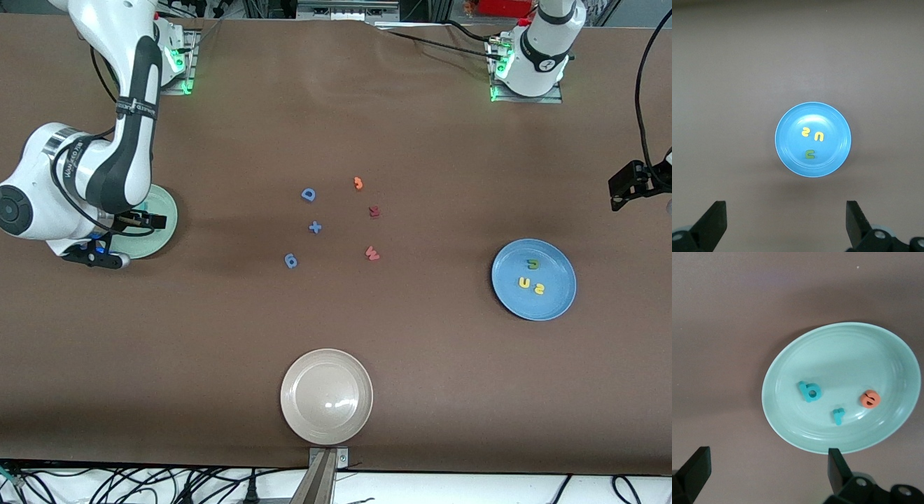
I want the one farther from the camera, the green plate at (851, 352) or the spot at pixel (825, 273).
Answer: the green plate at (851, 352)
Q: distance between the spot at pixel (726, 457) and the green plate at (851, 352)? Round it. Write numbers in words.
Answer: twenty-eight centimetres
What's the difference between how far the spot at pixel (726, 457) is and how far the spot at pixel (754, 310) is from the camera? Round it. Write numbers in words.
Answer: twelve centimetres
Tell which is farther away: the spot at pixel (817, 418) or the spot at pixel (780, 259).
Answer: the spot at pixel (817, 418)
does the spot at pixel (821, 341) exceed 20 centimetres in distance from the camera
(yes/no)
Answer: yes
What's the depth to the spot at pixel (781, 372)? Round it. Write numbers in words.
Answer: twenty-six centimetres
